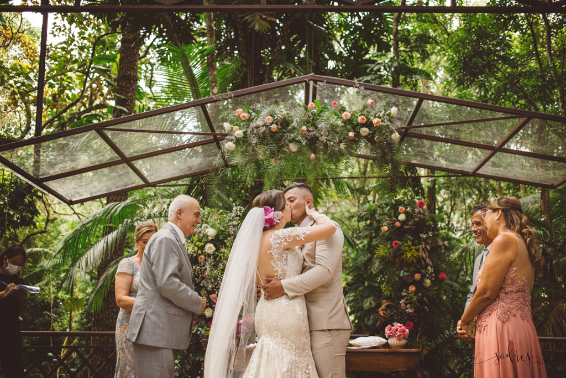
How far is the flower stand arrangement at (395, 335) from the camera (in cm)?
448.8
